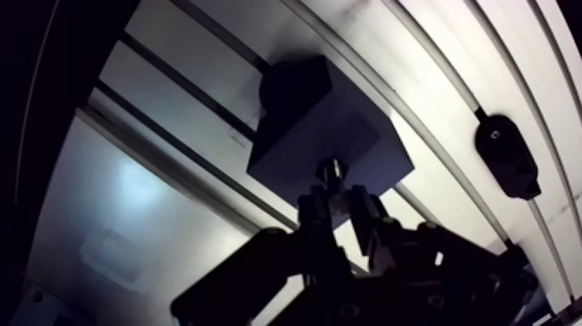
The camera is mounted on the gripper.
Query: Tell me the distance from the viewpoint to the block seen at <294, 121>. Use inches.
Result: 7.3 inches
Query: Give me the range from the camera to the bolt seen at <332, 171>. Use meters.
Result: 0.189 meters
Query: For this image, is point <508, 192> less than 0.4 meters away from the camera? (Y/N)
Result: Y
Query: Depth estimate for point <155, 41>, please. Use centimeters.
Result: 22.8 centimeters
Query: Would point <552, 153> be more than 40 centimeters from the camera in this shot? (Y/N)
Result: N
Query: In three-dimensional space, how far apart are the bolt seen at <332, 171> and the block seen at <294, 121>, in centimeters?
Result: 3.5 centimeters
